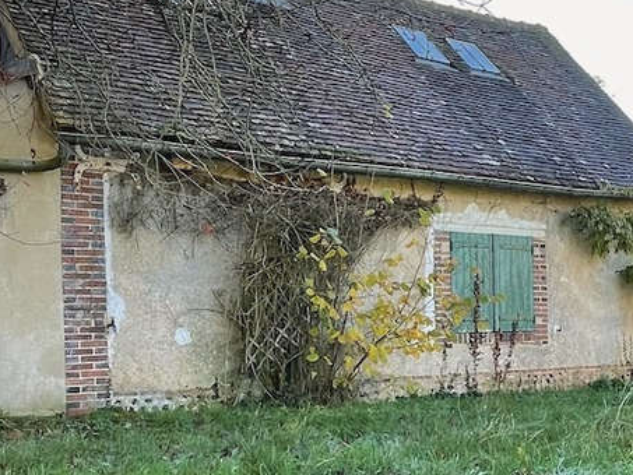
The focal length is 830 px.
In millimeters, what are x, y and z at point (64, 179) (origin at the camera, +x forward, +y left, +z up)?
(7838, 2104, 465)

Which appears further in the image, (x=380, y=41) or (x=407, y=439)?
(x=380, y=41)

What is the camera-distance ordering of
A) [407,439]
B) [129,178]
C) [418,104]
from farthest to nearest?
[418,104] > [129,178] > [407,439]

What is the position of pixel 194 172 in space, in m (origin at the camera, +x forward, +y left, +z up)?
(8.06, 1.05, 0.57)

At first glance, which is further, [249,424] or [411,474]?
[249,424]

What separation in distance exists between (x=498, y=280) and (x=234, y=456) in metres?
5.46

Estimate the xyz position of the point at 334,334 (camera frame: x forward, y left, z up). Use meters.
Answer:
(8.07, -0.20, -0.95)

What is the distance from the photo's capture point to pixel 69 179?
25.8 feet

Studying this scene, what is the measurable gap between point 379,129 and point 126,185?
2892 mm

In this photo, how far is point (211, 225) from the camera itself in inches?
330

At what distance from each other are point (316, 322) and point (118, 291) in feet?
5.93

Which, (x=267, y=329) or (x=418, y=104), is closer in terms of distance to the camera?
(x=267, y=329)

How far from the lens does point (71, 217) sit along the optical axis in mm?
7840

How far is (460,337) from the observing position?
940cm

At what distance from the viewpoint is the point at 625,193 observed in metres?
10.2

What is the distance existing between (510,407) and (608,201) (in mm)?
4387

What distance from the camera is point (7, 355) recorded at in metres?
7.53

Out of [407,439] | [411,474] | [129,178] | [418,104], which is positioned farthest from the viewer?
[418,104]

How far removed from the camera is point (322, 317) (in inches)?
322

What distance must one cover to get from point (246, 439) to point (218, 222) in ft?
10.7

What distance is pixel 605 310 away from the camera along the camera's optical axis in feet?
34.3

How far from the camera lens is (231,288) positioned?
8.43 metres

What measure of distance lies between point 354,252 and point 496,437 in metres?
3.75
